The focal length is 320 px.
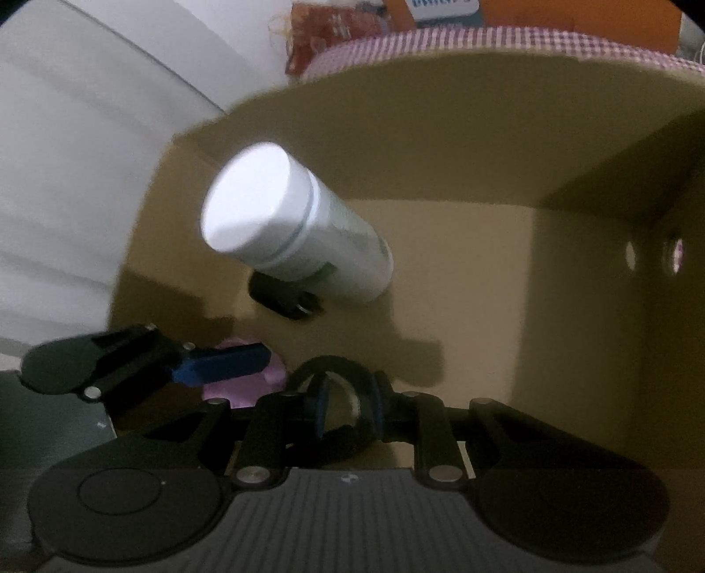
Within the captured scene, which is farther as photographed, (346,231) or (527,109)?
(346,231)

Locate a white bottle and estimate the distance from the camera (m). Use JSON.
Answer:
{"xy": [295, 229], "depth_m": 0.120}

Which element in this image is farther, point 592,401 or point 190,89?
point 190,89

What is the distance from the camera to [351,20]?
2.137ft

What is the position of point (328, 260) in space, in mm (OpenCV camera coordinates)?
(-9, -17, 144)

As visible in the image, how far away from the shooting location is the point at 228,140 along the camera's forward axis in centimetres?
17.8

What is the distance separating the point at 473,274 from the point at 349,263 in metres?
0.07

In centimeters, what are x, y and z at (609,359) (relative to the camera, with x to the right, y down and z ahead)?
(13.3, 3.0, 12.8)

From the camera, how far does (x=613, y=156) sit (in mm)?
96

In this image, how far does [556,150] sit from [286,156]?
11.3 cm

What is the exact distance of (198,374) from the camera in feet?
0.47

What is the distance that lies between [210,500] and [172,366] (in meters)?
0.11

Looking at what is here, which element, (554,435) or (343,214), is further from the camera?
(343,214)

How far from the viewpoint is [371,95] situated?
0.12 m

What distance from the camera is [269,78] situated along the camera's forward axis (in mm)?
744

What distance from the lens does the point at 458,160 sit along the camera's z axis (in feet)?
0.48

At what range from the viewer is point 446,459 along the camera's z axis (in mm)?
60

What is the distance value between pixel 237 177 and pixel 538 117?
125 millimetres
